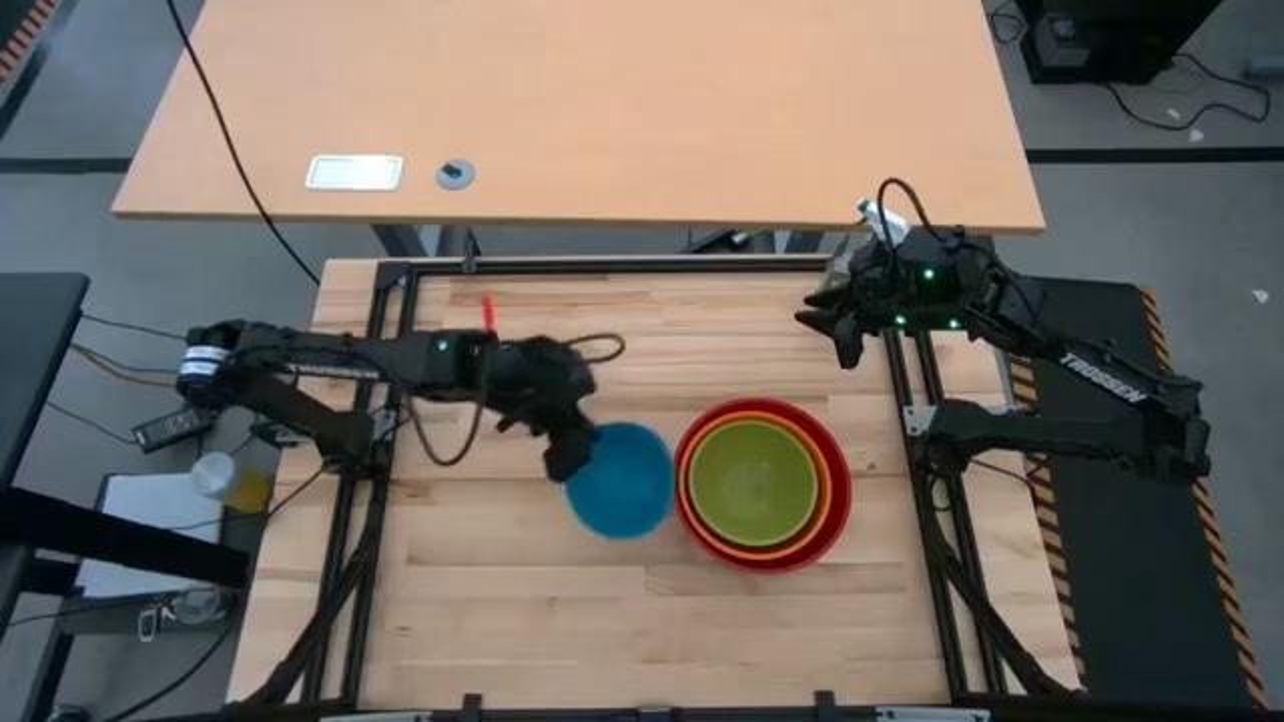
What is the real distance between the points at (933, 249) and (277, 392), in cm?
77.2
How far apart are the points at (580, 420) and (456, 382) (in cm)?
17.7
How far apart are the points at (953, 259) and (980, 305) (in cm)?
6.3
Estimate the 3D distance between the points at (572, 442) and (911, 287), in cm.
43.6
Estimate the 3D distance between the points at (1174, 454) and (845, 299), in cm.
38.5
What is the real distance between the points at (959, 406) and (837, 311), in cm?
29.4
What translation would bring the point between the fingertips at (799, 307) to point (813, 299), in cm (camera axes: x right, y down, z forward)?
1.9, -1.1, 0.3
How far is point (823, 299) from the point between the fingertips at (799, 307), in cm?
3.3
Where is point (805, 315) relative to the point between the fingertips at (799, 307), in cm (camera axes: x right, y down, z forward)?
0.0, 1.3, -3.1
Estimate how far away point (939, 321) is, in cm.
72.8
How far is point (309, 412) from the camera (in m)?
0.828
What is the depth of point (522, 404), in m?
0.755
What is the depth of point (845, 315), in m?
0.748
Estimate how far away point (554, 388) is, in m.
0.767
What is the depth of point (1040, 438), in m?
0.820
